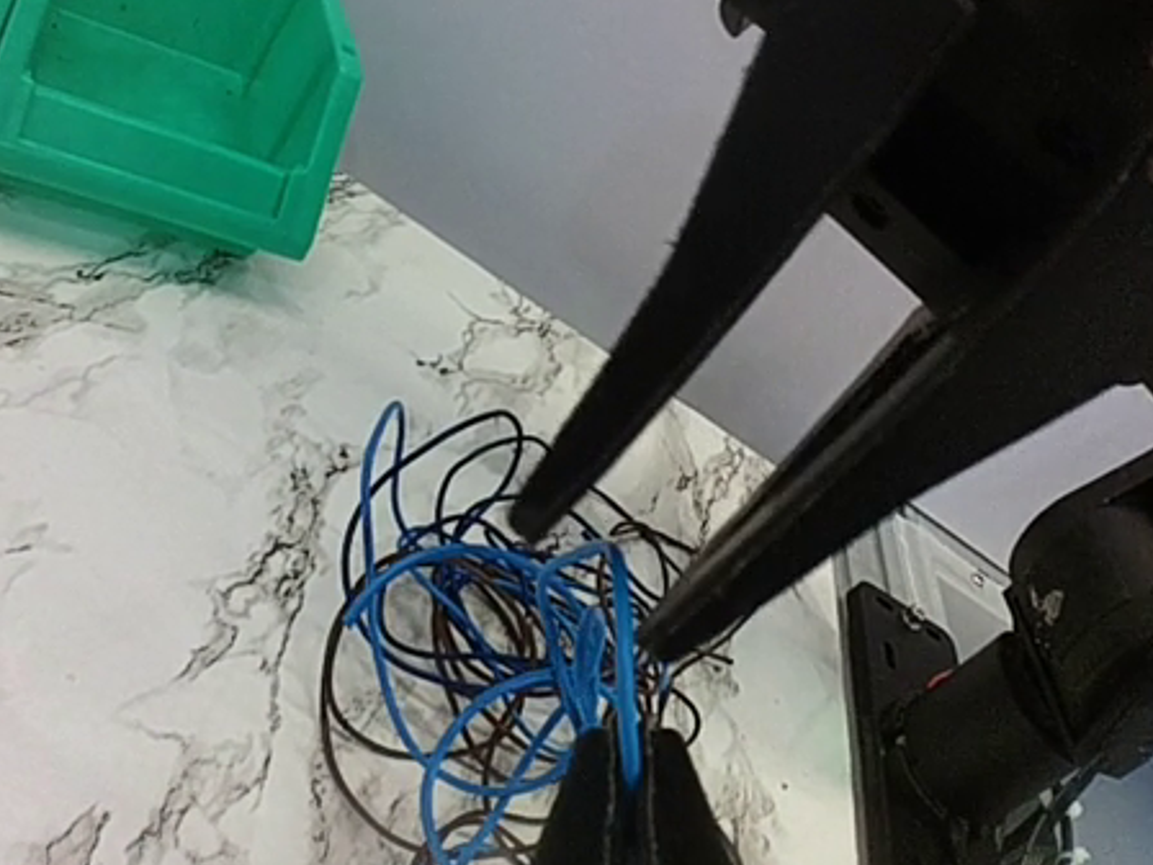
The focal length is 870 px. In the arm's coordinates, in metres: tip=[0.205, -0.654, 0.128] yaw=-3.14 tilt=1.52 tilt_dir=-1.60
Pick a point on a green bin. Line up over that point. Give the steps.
Green bin: at (176, 78)
Going straight down, the gripper lands at: (631, 765)
Error right in the picture ~ -0.181 m
Error up in the picture ~ 0.301 m
Picture right, in the arm's axes = (cos(yaw), sin(yaw)) = (cos(-3.14), sin(-3.14)) = (-1.000, -0.002)
Picture up, in the arm's axes = (-sin(yaw), cos(yaw)) = (0.002, -1.000)
Move = error right * picture right + error up * picture up = -0.181 * (-1.000, -0.002) + 0.301 * (0.002, -1.000) = (0.182, -0.301) m
New position = tip + move = (0.205, -0.654) + (0.182, -0.301) = (0.387, -0.955) m
Distance to move = sqrt(0.182**2 + (-0.301)**2) = 0.352 m
Lined up already (within 0.02 m)? 0.352 >= 0.02, so no
